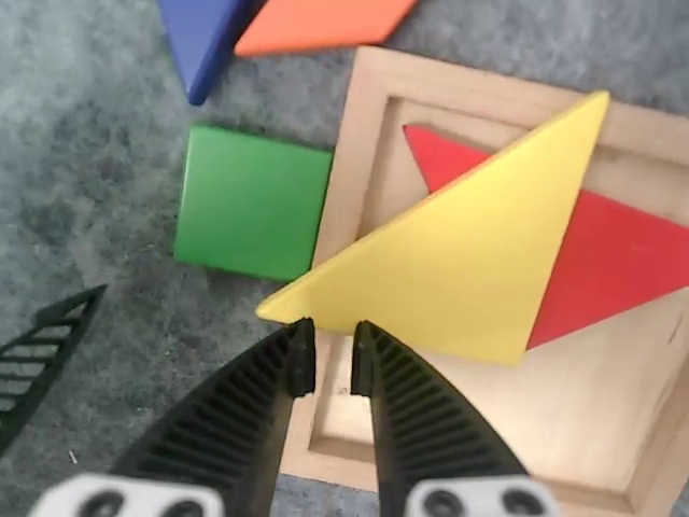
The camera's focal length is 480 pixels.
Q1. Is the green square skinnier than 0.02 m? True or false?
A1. false

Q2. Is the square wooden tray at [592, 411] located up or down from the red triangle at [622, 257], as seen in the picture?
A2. down

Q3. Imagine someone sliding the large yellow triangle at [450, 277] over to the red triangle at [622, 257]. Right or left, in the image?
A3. right

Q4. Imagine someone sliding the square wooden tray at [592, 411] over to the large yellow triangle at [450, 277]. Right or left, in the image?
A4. left

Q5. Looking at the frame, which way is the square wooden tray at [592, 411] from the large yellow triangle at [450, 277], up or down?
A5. down

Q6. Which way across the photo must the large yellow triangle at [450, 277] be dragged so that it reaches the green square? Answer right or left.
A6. left

